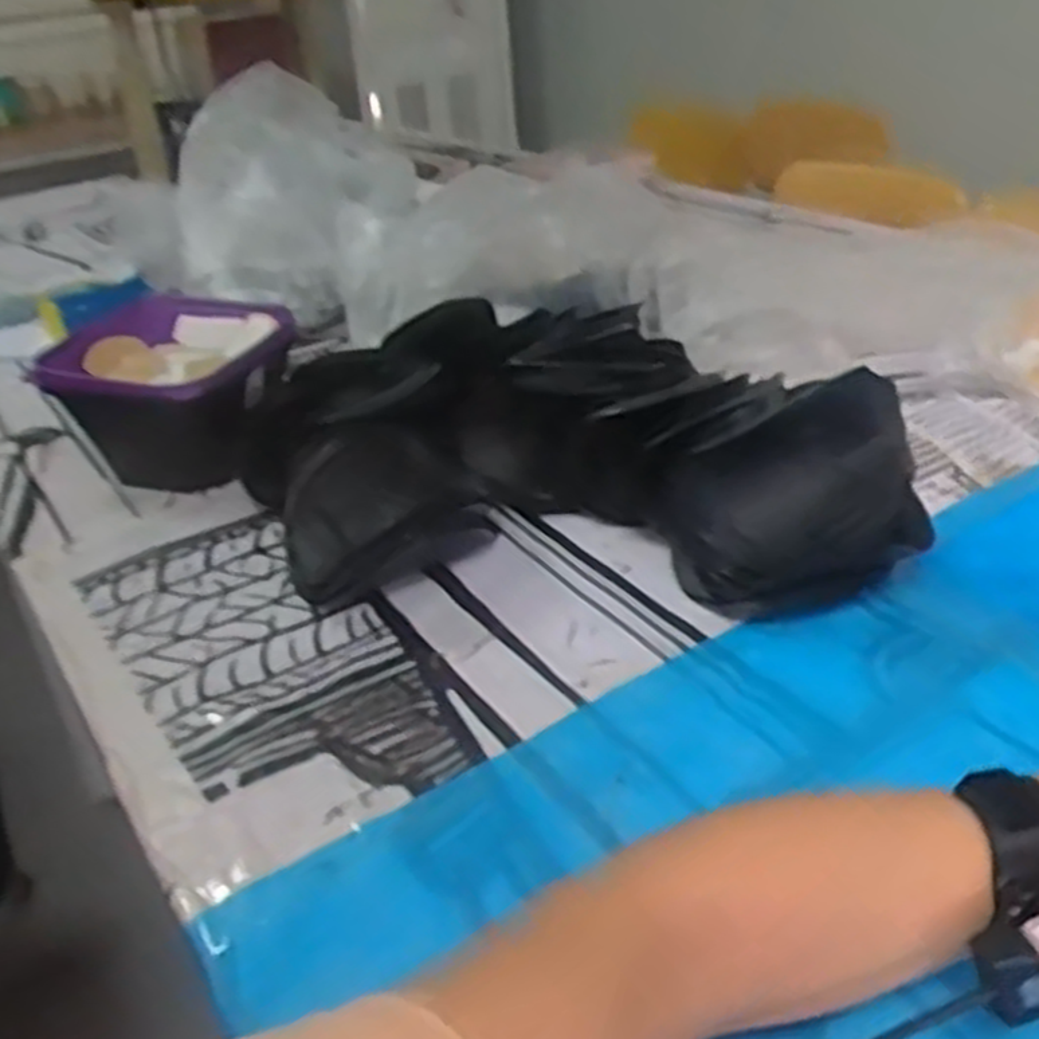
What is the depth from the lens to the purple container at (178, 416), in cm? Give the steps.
Opposite edges: (36, 358), (282, 358)
Actual span parallel to the image plane ≈ 22.9 cm
Span in the image = 282 - 36 = 246 px
Focal length ≈ 1050 px
Depth = focal length · actual span / span in the image = 1050 · 22.9 / 246 = 97.7 cm
